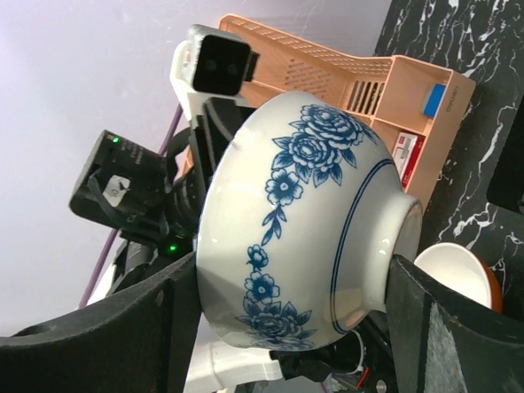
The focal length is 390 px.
> Any idea how wide the blue-patterned bowl is?
Roughly 6.8cm
> how far apart the wooden organizer at <398, 84> and the blue-patterned bowl at <309, 215>
Roughly 43.3cm
> Which one's nearer, the blue-patterned bowl or the wooden organizer?
The blue-patterned bowl
